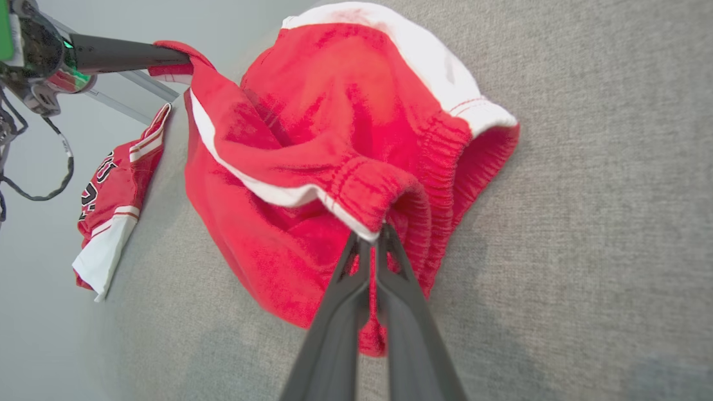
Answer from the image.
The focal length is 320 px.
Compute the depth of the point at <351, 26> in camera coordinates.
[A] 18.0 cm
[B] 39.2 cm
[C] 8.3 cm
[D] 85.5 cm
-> [A]
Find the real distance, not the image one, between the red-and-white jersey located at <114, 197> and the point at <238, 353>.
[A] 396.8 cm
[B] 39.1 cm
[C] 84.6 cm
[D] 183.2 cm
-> [B]
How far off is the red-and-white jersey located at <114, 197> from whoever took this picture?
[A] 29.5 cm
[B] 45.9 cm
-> [B]
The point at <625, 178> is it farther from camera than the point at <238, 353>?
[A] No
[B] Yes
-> [A]
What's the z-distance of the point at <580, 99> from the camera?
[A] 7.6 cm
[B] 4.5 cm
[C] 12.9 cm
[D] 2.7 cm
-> [C]
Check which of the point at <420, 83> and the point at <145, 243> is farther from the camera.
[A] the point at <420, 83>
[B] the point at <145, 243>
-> [B]
